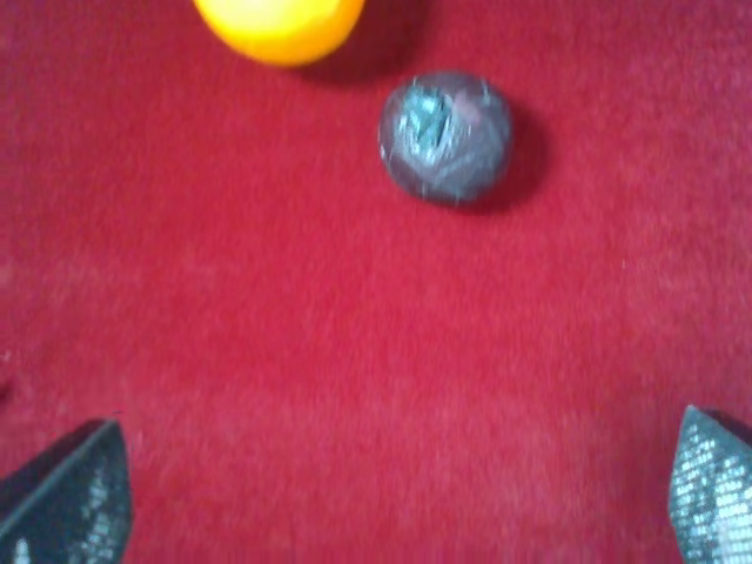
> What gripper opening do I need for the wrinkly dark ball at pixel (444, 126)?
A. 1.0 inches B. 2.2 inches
B
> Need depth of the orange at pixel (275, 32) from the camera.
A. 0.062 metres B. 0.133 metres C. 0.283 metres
C
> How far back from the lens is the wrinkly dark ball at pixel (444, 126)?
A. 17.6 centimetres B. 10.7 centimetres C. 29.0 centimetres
C
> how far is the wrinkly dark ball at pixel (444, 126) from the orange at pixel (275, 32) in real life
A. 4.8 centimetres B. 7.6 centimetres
B
